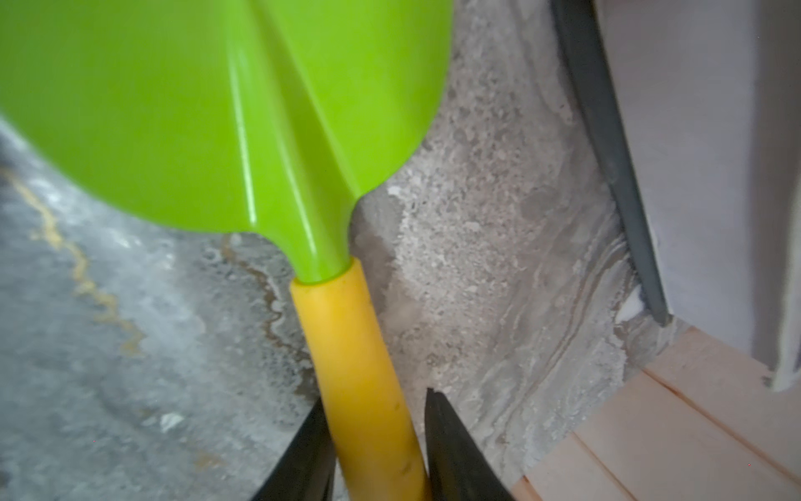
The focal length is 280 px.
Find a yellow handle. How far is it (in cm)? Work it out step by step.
Pixel: (346, 346)
Edge pixels: (321, 400), (397, 377)
Size in the image = √((397 - 321)² + (400 - 377)²) = 79 px
Actual size ≈ 1.9 cm
Distance from the camera = focal length × actual size / size in the image = 280 × 1.9 / 79 = 6.7 cm
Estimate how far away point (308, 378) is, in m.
0.088
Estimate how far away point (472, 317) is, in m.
0.102
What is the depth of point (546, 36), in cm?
6.9
